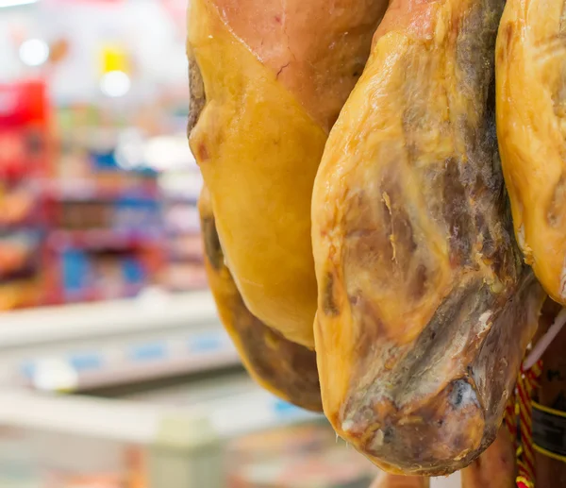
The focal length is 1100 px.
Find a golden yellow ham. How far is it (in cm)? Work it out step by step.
Pixel: (254, 334)
Edge pixels: (199, 200), (310, 410)
Span in the image = sqrt((310 - 199)^2 + (410 - 200)^2) = 238 px
Actual span ≈ 27.0 cm
Distance from the camera = focal length * actual span / span in the image = 1100 * 27.0 / 238 = 124.8 cm
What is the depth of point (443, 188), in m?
1.144
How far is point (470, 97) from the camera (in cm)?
114.4
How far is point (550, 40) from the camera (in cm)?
112.6
